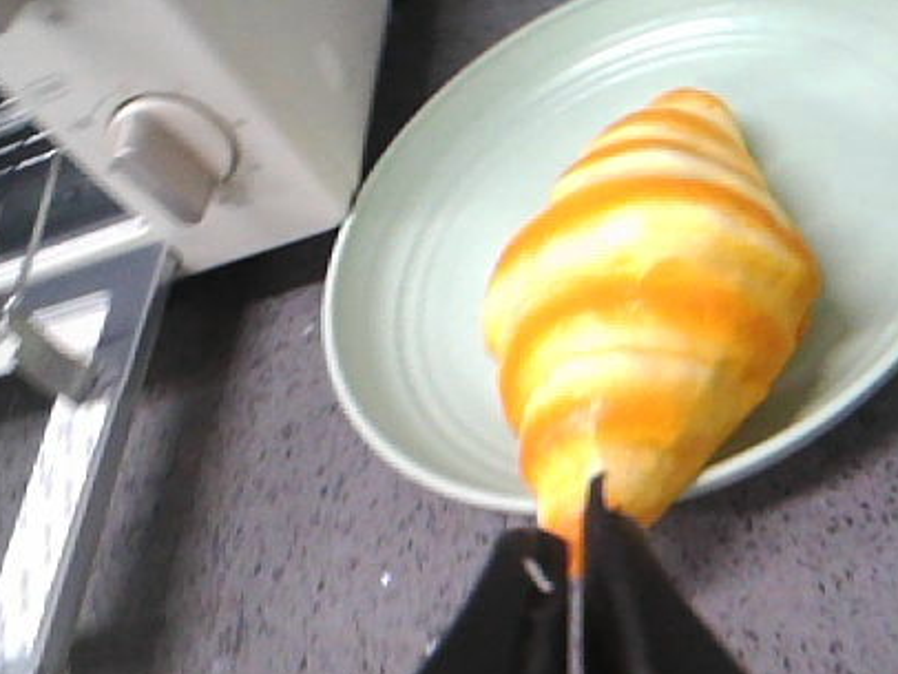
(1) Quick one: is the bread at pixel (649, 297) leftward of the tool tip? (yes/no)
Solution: no
